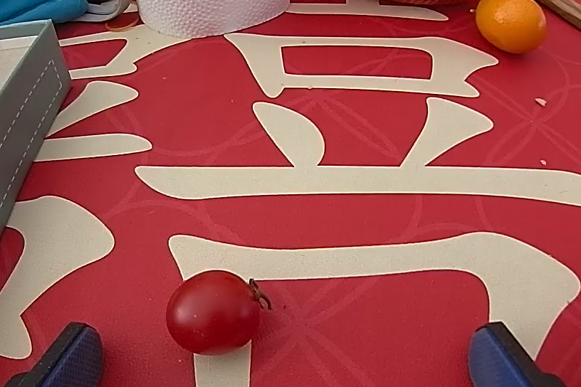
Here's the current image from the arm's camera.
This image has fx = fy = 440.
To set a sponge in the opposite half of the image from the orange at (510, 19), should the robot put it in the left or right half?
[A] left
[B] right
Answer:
A
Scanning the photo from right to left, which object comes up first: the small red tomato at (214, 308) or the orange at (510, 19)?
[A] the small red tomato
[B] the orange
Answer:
B
